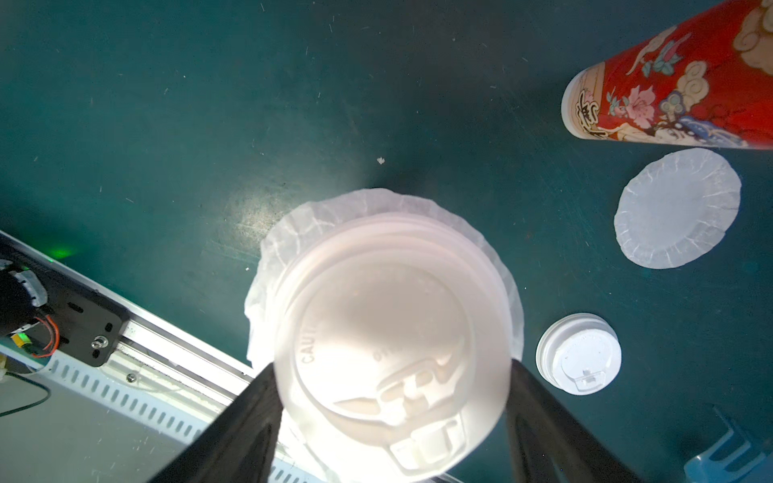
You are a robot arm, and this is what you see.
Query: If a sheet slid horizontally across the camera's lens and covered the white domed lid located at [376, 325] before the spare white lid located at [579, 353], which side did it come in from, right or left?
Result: left
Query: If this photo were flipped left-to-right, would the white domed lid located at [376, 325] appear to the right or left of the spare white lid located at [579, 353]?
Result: right
